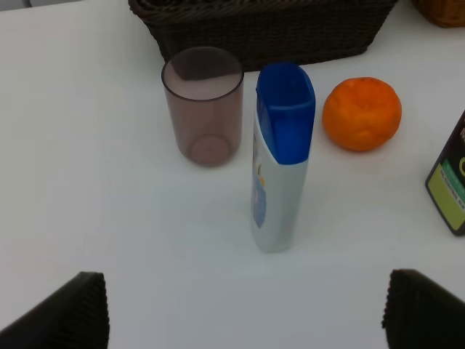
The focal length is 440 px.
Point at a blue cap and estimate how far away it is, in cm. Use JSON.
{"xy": [285, 89], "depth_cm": 26.3}
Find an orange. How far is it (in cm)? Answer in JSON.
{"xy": [362, 110], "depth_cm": 41.1}
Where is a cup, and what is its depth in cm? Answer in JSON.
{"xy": [202, 78], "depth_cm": 40.9}
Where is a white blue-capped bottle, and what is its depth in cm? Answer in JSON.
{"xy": [285, 112], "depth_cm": 25.4}
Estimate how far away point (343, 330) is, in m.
0.346
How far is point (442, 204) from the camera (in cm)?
39.5
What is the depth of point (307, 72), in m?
0.522
